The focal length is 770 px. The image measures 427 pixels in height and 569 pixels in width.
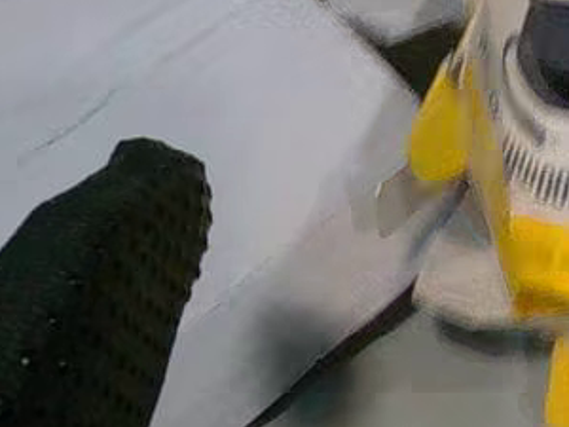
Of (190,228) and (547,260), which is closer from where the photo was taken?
(190,228)

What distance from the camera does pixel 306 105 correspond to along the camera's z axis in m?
0.157

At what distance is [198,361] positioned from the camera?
151 mm

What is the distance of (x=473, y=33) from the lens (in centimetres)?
14.2

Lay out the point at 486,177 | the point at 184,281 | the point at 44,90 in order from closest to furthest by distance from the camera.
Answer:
the point at 184,281
the point at 486,177
the point at 44,90

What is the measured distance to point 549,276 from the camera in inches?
5.55

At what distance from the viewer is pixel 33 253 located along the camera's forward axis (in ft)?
0.246

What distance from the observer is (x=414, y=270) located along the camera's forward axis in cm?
15.9

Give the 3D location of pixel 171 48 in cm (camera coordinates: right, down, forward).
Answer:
(-2.4, -3.5, 16.4)

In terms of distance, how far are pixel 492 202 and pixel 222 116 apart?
2.23 inches

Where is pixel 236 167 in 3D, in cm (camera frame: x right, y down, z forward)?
(-0.9, -0.9, 15.4)

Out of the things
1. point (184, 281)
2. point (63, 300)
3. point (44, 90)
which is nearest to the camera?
point (63, 300)

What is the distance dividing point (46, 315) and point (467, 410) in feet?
0.319

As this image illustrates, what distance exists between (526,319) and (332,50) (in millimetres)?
69

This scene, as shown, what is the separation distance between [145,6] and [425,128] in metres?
0.072

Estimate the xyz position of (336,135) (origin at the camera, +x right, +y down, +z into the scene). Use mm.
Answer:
(11, -16, 156)

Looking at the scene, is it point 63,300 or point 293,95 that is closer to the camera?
point 63,300

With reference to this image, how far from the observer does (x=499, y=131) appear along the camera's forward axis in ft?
0.499

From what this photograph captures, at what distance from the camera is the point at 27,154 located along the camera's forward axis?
0.170m

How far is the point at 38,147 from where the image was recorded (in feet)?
0.554

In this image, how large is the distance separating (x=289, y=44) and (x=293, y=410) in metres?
0.074

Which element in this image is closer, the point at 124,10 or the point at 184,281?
the point at 184,281

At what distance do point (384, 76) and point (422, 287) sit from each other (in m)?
0.046
